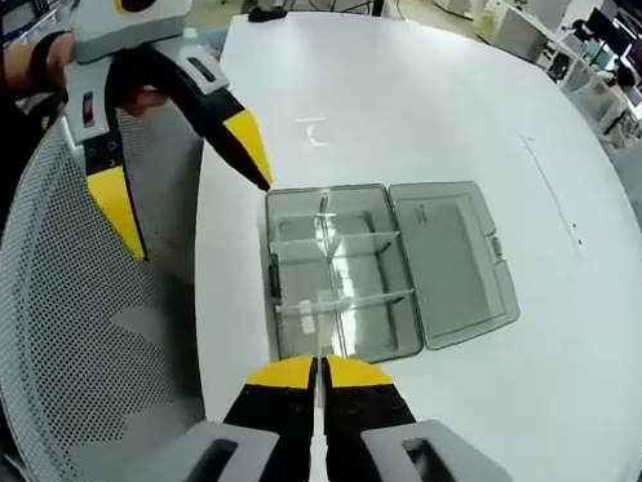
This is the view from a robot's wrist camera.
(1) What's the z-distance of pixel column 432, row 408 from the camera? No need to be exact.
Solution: 22 cm
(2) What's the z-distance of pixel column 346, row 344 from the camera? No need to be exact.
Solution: 24 cm
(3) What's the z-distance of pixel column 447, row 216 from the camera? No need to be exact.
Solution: 27 cm
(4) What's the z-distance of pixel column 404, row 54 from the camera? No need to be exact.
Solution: 48 cm
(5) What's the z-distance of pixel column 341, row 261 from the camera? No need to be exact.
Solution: 27 cm
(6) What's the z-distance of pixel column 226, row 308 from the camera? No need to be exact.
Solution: 24 cm
